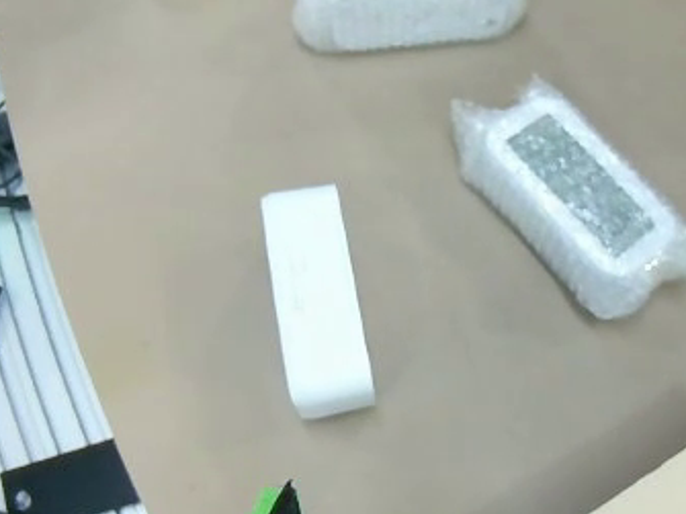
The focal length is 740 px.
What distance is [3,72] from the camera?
23.95 inches

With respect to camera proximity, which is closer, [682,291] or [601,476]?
[601,476]

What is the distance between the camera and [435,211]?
1.708 feet

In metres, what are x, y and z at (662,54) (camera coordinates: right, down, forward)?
(0.261, -0.173, 0.563)

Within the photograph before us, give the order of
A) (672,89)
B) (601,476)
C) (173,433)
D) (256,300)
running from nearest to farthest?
(601,476) < (173,433) < (256,300) < (672,89)

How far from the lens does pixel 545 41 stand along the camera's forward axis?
574mm

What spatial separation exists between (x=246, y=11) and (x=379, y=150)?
0.183m

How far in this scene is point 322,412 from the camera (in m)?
0.439

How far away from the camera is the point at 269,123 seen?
1.840ft

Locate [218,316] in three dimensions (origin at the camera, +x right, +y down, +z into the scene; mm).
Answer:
(-86, 40, 503)

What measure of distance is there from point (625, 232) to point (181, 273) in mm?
302

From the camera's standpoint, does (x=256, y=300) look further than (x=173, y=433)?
Yes

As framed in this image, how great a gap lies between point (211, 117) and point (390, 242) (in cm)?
17.6

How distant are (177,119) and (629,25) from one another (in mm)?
381

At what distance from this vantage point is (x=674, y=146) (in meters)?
0.528

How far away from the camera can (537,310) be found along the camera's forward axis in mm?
485

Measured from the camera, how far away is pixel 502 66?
1.859 ft

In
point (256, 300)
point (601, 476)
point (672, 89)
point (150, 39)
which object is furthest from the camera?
point (150, 39)

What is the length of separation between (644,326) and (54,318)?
0.522 m

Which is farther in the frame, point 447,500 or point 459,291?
point 459,291

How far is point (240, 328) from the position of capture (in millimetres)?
498

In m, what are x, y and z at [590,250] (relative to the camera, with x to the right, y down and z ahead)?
(0.154, -0.005, 0.445)

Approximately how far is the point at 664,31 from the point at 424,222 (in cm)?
27.8
